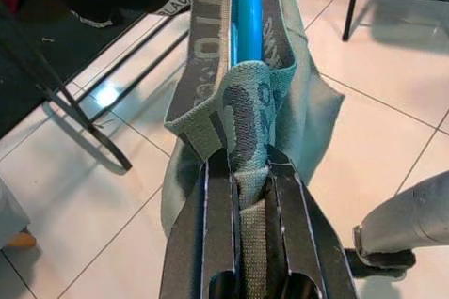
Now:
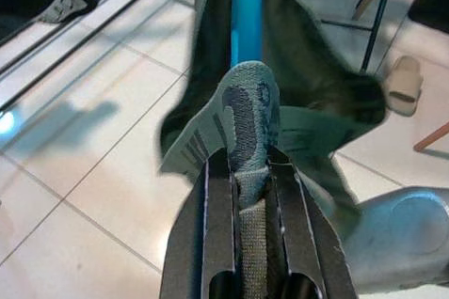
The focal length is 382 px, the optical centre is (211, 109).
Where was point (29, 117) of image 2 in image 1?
[149, 95]
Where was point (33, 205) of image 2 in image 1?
[157, 169]
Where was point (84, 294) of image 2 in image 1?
hidden
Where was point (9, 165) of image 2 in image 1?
[136, 135]
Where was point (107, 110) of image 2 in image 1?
hidden
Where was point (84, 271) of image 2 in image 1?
hidden
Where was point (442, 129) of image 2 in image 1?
out of view
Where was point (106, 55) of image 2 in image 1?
hidden
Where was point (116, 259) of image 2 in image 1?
hidden
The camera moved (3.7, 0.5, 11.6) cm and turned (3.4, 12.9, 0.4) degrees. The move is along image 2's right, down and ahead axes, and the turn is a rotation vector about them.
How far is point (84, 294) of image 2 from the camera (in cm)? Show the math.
Match in image 1: hidden, so can't triangulate
Estimated depth ≈ 84.1 cm
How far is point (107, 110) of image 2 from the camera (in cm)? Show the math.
Match in image 1: hidden, so can't triangulate
Estimated depth ≈ 116.9 cm
